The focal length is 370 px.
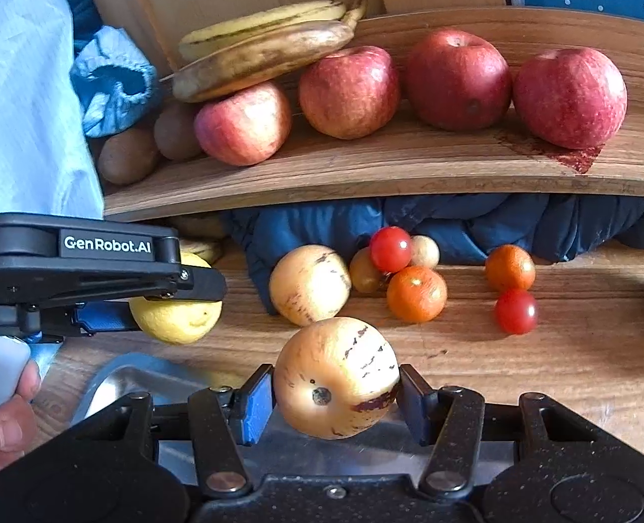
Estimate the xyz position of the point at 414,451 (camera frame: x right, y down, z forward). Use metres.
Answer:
(0.043, 0.088, 0.155)

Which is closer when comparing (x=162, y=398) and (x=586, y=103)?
(x=586, y=103)

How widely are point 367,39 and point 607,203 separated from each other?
0.629ft

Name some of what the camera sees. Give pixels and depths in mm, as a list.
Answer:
- metal tray (141,379): 221 mm
- dark blue cloth (458,227): 220 mm
- wooden tabletop (583,389): 149 mm
- curved wooden shelf (433,168): 197 mm

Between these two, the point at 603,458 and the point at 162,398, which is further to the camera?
the point at 162,398

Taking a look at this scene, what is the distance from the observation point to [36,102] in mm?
237

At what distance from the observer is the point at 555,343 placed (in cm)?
17.2

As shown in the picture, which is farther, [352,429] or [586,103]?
[586,103]

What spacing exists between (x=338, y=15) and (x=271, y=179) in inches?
5.01

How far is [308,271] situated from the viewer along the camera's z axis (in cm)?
21.2

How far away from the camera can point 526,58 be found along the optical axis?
0.205m

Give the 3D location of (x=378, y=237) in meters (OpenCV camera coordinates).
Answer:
(0.032, -0.013, 0.211)

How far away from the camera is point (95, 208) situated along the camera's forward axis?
0.944 feet

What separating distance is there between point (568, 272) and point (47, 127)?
1.347 ft

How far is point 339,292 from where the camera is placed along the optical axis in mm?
215

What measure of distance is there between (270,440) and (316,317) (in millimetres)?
74

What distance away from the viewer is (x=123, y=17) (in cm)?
26.9

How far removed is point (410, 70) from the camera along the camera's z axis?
201 millimetres
